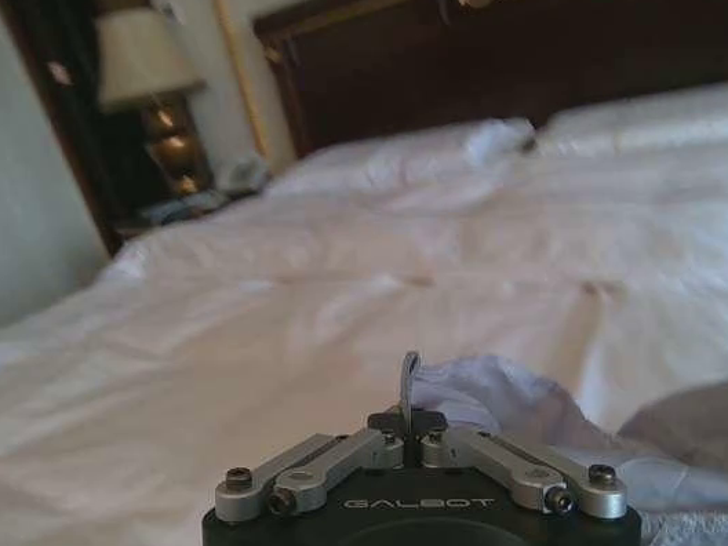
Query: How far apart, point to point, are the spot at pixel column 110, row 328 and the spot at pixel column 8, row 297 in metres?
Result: 2.45
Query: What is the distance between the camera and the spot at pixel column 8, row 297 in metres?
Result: 2.99
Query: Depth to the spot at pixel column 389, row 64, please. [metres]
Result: 1.86
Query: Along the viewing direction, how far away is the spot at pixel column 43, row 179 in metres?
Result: 3.15
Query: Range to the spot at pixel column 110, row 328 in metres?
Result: 1.03
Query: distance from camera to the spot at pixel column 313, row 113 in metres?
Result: 2.12
